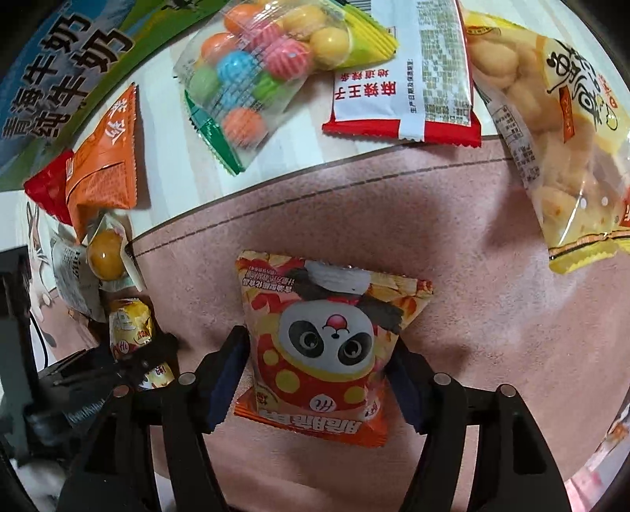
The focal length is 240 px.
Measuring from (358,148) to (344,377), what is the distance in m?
0.086

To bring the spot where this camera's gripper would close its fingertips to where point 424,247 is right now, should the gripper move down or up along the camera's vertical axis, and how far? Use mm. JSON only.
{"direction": "up", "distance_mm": 44}

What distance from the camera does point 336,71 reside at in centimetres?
7.4

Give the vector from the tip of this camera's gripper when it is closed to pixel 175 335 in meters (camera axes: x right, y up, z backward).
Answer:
(-0.096, -0.010, -0.012)

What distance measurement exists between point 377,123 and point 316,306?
0.070 m

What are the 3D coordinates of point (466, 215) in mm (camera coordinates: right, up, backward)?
(63, 21, -84)

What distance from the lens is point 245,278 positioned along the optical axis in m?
0.092

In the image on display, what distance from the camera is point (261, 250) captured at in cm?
10.7

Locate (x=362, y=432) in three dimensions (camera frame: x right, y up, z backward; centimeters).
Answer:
(2.1, -7.2, -8.6)

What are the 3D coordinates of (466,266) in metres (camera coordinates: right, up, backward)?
(0.066, 0.000, -0.091)

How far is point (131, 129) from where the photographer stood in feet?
0.304

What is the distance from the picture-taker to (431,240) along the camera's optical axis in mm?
91

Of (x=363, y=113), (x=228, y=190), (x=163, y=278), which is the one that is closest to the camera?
(x=363, y=113)

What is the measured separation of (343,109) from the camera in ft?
0.260

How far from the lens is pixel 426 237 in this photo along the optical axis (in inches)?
3.61

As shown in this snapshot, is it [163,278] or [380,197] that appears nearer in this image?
[380,197]

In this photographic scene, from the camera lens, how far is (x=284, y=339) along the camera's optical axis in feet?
0.278

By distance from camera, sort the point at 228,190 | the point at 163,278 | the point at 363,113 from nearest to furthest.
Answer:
the point at 363,113
the point at 228,190
the point at 163,278

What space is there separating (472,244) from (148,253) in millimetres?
171

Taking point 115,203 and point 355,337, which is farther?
point 115,203

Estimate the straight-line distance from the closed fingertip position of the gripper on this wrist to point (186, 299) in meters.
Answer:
0.079

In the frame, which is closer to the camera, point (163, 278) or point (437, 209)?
point (437, 209)

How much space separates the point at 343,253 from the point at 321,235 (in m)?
0.012

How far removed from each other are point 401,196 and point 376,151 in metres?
0.020

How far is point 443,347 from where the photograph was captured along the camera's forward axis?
0.101 meters

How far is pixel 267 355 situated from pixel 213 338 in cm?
6.5

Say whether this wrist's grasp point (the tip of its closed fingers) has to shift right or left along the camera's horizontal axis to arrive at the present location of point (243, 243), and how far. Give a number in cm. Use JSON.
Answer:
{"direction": "left", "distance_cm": 3.3}
